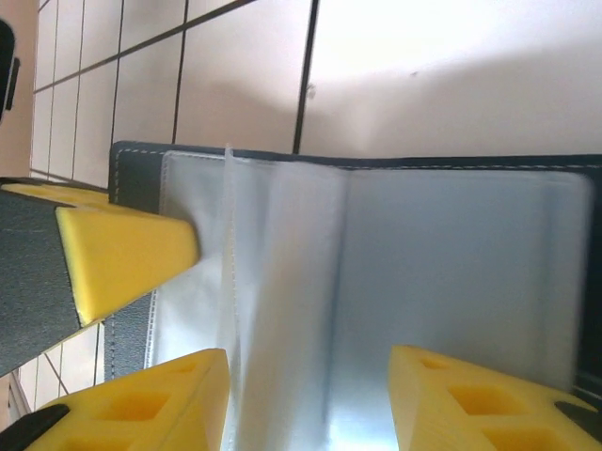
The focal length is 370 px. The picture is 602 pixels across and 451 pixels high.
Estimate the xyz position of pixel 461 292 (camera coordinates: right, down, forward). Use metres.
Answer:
(0.040, 0.016, 0.093)

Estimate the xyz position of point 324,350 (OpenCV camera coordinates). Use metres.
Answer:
(0.008, 0.039, 0.119)

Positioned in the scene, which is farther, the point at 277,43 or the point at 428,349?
the point at 277,43

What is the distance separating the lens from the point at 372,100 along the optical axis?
0.116 metres

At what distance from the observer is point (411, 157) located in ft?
0.346

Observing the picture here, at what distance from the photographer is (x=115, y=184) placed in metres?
0.136

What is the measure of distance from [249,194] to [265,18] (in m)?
0.082

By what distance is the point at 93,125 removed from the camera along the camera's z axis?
308 mm

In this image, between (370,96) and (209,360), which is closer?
(209,360)

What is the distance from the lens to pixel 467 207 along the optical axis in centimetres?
9.2

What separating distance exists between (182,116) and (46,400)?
39.6cm

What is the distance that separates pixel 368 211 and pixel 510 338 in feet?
0.163

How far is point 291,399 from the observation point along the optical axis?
0.119m

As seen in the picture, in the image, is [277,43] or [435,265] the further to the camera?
[277,43]

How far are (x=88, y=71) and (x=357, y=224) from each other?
31.7cm

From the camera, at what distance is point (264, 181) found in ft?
0.398

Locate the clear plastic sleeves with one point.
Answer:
(395, 283)

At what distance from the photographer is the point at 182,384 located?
0.071 meters
